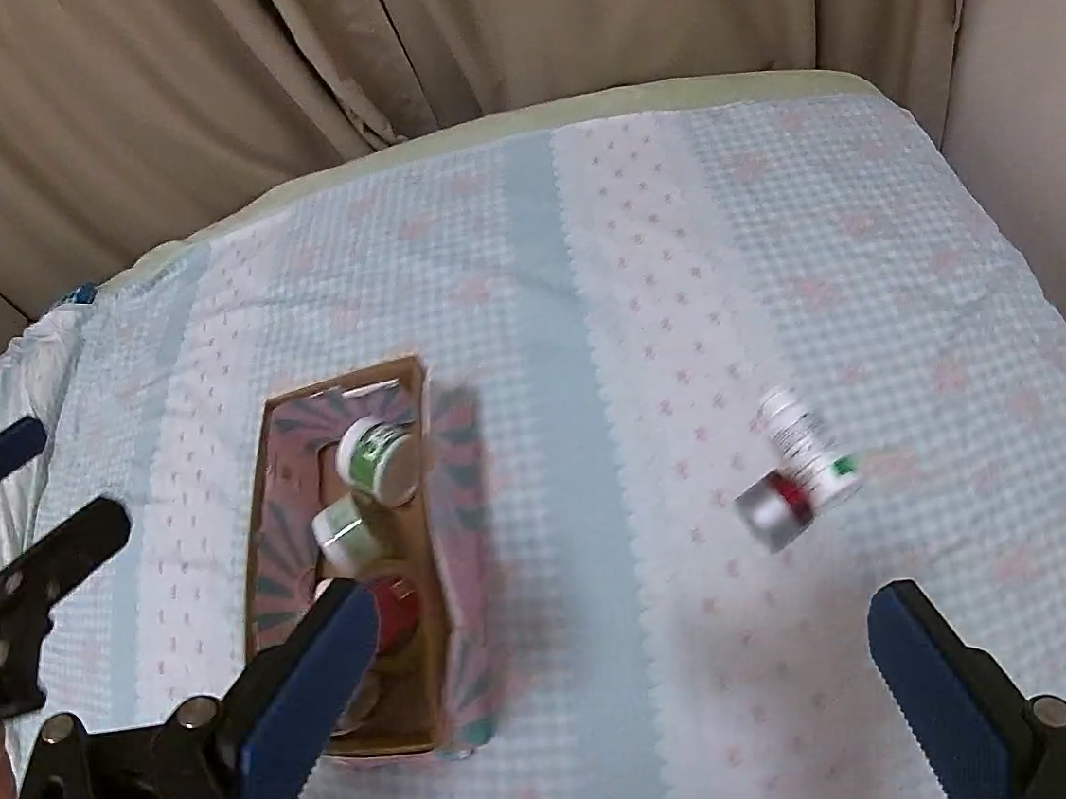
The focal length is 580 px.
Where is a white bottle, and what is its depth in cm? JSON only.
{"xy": [826, 473], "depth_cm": 42.2}
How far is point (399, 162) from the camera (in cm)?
76.4
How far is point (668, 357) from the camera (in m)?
0.534
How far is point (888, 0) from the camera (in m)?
0.711
